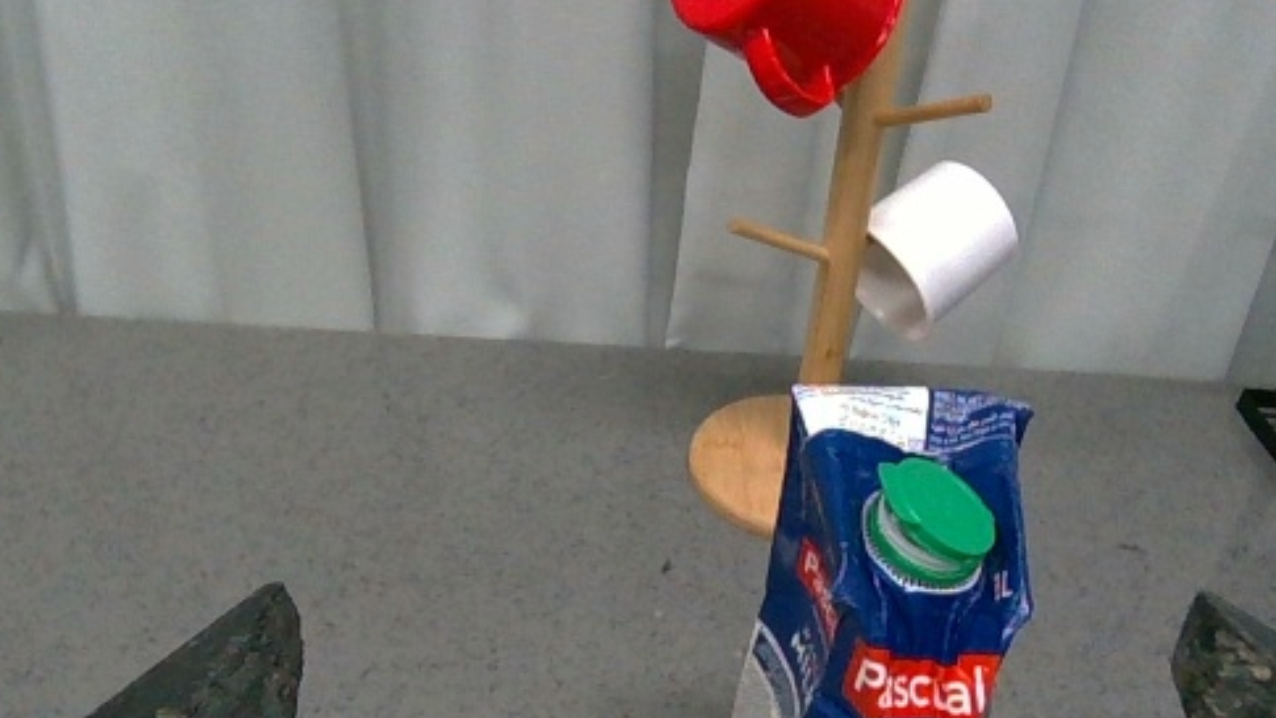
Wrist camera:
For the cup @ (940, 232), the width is 8.6 cm.
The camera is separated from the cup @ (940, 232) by 51.1 cm.
